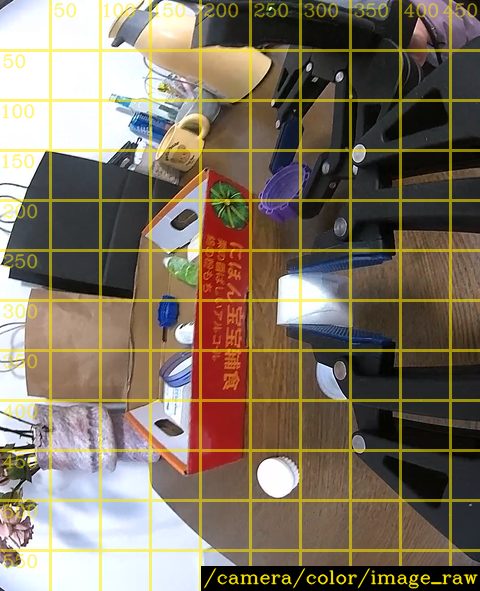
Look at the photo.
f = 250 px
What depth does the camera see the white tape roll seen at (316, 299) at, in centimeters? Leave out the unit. 11.2
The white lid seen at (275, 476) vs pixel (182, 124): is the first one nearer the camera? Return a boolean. true
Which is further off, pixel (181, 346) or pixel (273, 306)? pixel (181, 346)
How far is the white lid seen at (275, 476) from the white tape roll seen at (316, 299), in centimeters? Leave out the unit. 16.9
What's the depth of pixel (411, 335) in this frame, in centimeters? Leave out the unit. 13.5
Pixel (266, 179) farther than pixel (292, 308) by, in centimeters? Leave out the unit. 16.2
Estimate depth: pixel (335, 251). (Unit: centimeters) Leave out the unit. 7.9
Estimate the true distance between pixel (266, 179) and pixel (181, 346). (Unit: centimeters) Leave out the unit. 27.0
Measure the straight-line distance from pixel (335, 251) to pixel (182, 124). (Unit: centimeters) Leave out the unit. 50.2
